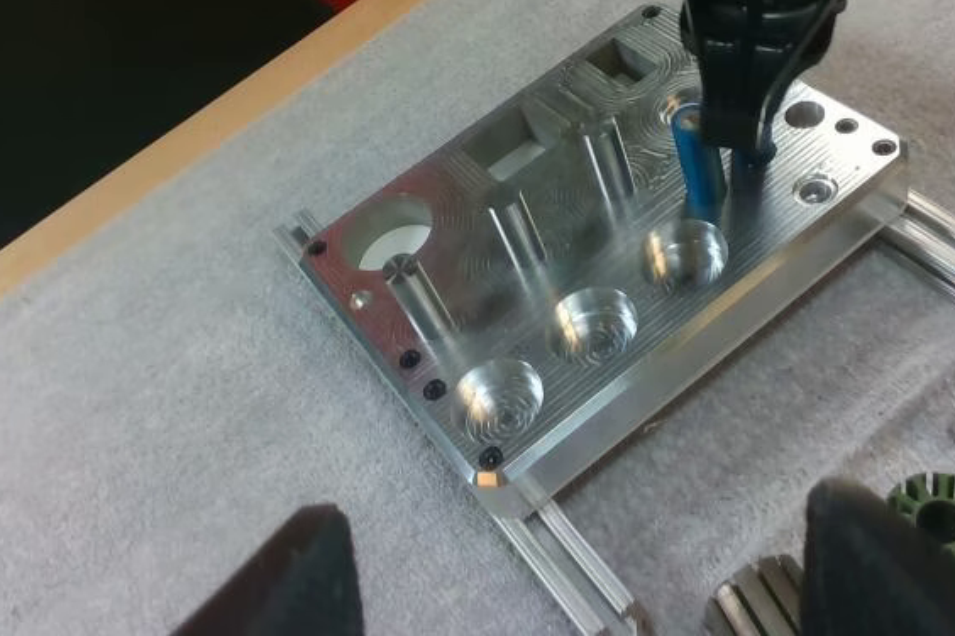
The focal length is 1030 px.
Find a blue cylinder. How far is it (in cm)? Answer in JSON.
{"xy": [700, 161], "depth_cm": 43.6}
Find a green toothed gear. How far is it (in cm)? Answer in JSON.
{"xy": [949, 508], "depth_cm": 36.6}
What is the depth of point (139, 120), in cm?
98.9
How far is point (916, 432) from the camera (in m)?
0.42
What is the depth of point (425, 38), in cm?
67.5
